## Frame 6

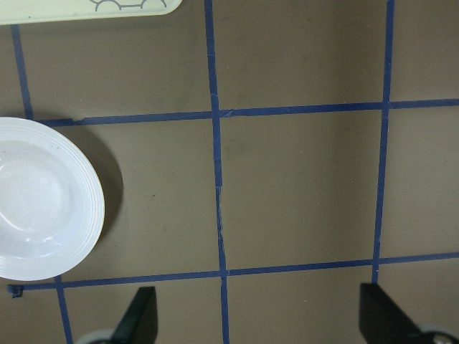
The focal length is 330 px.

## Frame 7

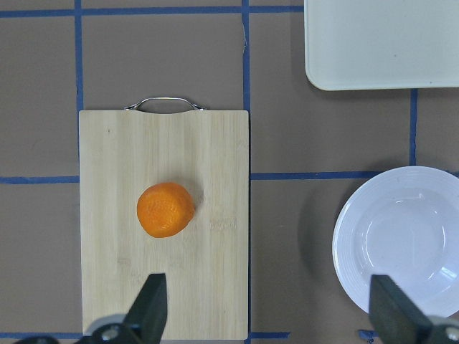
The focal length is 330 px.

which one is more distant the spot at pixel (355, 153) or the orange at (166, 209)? The spot at pixel (355, 153).
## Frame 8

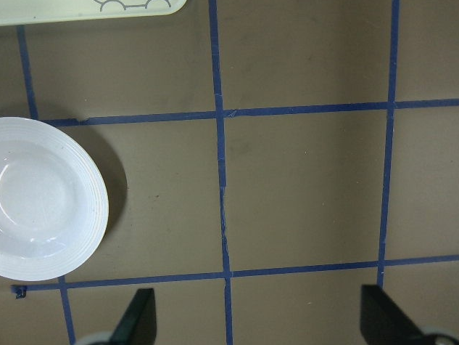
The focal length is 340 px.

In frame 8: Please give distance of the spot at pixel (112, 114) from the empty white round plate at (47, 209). Approximately 0.162 m.
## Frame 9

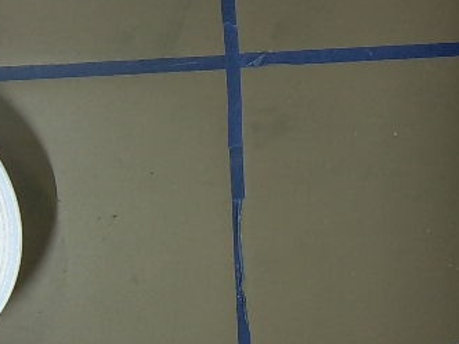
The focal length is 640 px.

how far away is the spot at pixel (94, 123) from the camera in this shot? Approximately 0.469 m.
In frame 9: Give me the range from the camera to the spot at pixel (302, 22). Approximately 0.454 m.
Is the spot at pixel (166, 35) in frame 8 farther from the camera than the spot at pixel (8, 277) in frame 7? No.
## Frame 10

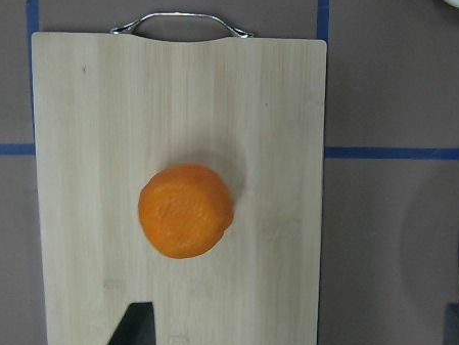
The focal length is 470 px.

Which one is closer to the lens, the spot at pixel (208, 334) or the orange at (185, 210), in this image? The orange at (185, 210).
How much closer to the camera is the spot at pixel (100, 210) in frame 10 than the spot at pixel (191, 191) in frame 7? 0.065 m.
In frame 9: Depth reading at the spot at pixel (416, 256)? Approximately 0.495 m.
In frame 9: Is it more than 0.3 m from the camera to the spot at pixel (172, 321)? Yes.
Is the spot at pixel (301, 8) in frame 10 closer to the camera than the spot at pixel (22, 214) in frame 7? Yes.
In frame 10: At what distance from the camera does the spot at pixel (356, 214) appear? Approximately 0.417 m.
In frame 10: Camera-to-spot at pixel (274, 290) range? Approximately 0.419 m.
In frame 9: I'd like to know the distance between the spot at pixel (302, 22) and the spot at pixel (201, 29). Approximately 0.072 m.
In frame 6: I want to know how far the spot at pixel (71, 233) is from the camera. Approximately 0.458 m.
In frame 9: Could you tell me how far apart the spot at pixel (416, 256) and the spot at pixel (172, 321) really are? Approximately 0.198 m.
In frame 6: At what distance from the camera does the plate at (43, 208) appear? Approximately 0.461 m.
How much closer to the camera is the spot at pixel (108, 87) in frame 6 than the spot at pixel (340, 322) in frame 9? 0.070 m.
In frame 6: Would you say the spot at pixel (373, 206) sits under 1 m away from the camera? Yes.
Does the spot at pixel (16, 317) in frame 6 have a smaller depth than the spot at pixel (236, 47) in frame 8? No.
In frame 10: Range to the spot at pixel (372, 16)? Approximately 0.382 m.
